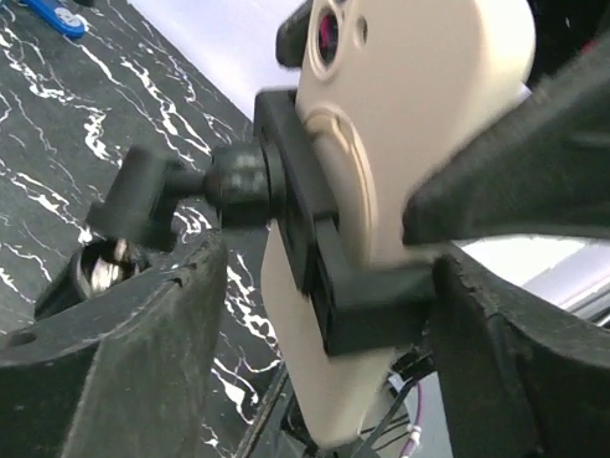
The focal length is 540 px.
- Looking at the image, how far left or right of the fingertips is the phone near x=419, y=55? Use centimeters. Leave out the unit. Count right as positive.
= +2.0
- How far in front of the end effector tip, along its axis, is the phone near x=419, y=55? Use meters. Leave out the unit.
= 0.006
